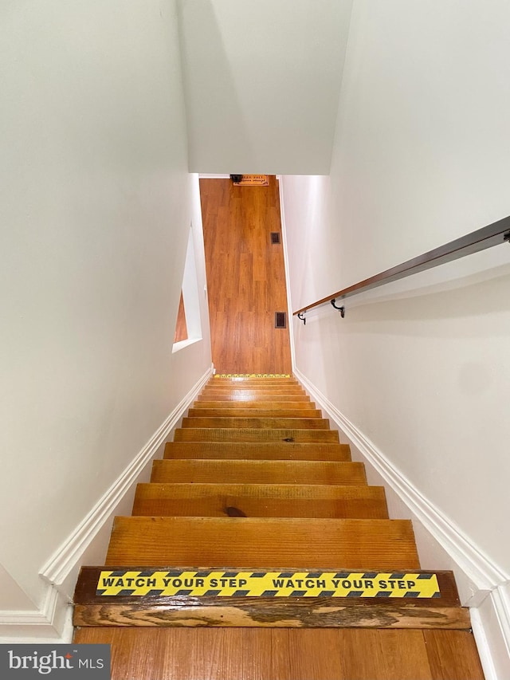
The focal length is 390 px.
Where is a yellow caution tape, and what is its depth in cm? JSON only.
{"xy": [270, 584], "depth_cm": 87.6}
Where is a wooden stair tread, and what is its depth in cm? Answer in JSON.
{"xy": [264, 543], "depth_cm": 103.8}
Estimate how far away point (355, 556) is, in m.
1.032
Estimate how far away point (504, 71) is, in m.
0.745
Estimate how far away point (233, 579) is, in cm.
88.6
